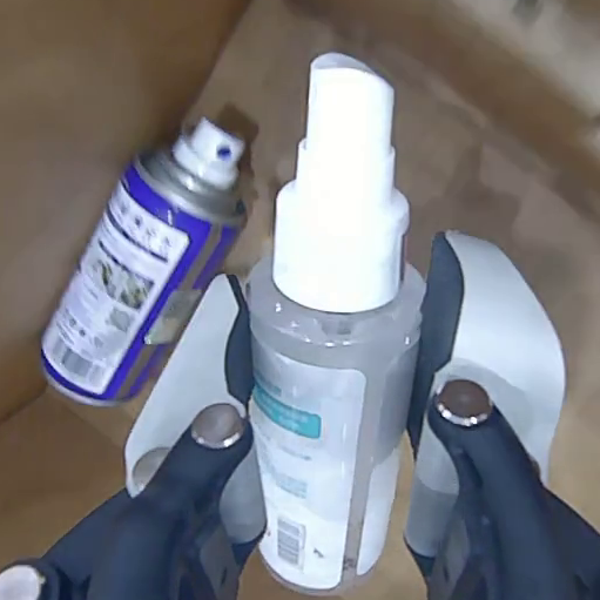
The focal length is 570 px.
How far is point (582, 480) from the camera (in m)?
0.24
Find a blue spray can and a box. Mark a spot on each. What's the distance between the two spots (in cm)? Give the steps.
Blue spray can: at (139, 278), depth ~ 20.1 cm
Box: at (36, 24), depth ~ 11.8 cm
Gap in the image plane ~ 5.8 cm
Depth gap = 20.1 - 11.8 = 8.3 cm
Distance = sqrt(gap in the image plane**2 + depth gap**2) = sqrt(5.8**2 + 8.3**2) = 10.1 cm
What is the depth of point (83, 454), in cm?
25.1
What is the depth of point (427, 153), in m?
0.22
